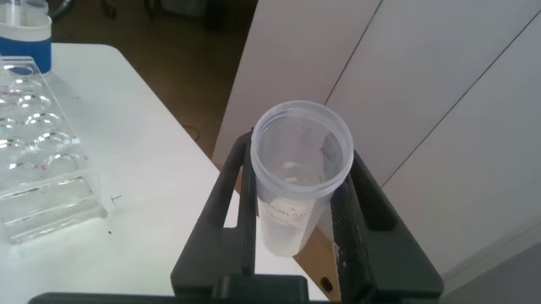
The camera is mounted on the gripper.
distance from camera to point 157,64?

2.13 metres.

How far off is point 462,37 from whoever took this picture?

0.78 metres.

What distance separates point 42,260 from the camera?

0.26 metres.

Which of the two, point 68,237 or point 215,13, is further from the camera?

Point 215,13.

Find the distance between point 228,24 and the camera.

3.26 metres.

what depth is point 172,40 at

2.53 metres.

